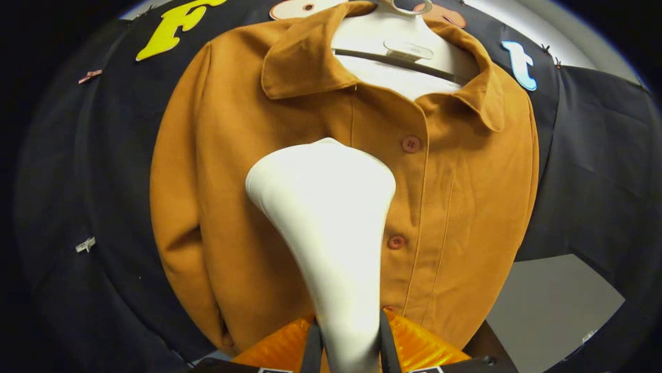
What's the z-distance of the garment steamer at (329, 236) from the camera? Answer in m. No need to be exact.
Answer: 0.11 meters
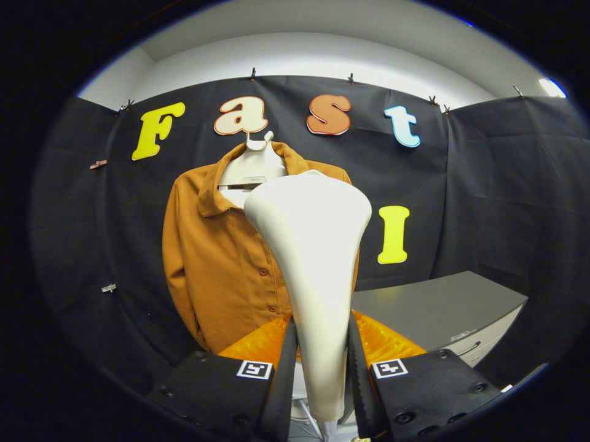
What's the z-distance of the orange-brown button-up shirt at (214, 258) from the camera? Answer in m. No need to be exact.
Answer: 0.37 meters
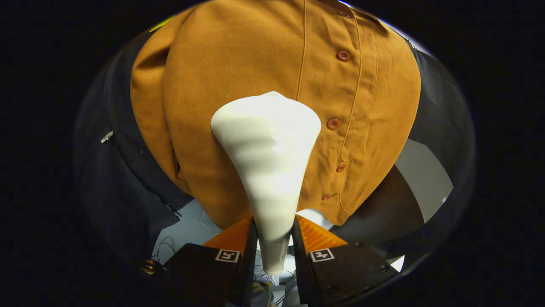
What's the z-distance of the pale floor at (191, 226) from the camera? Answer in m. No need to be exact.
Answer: 0.91 meters
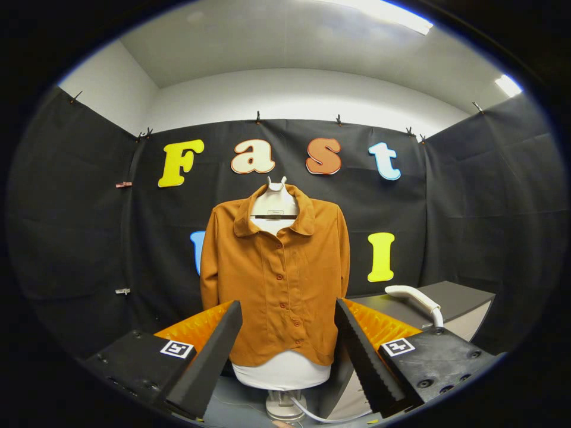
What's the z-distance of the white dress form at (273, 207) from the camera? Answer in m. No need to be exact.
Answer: 0.57 meters
